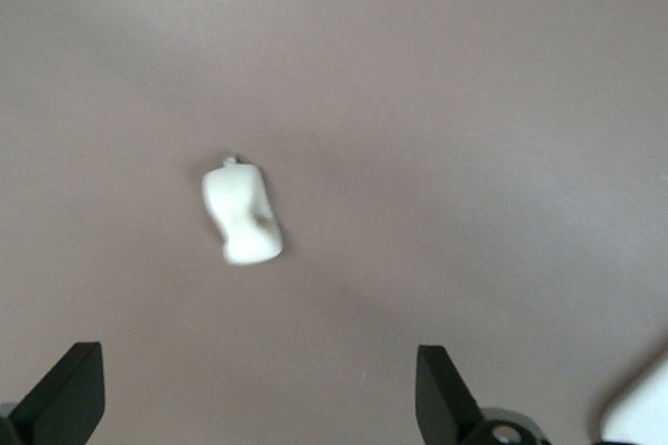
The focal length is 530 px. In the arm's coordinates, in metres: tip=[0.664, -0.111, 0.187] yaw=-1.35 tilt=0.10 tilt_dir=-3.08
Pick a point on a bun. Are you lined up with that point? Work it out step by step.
Bun: at (239, 212)
Where the gripper would land: (281, 214)
Error right in the picture ≈ -0.026 m
Error up in the picture ≈ 0.007 m
Picture right, in the arm's axes = (cos(yaw), sin(yaw)) = (cos(-1.35), sin(-1.35)) = (0.219, -0.976)
Picture up, in the arm's axes = (-sin(yaw), cos(yaw)) = (0.976, 0.219)
Move = error right × picture right + error up × picture up = -0.026 × (0.219, -0.976) + 0.007 × (0.976, 0.219) = (0.001, 0.027) m
Goal = tip + move = (0.664, -0.111) + (0.001, 0.027) = (0.665, -0.084) m
Distance to move = √(0.001² + 0.027²) = 0.027 m
Lined up (within 0.02 m)? 0.027 ≥ 0.02, so no
